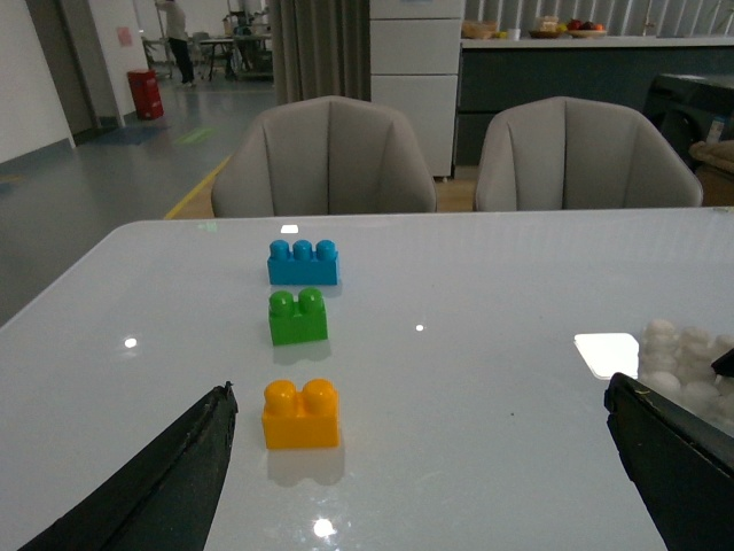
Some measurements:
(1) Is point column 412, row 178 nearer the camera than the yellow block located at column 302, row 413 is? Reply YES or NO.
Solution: NO.
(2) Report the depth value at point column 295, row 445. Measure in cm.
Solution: 39.6
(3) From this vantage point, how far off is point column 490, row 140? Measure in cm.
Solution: 101.4
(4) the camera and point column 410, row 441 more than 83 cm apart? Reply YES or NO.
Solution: NO.
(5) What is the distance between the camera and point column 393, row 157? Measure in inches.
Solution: 38.4
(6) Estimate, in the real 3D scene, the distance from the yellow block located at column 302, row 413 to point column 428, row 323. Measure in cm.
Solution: 23.4
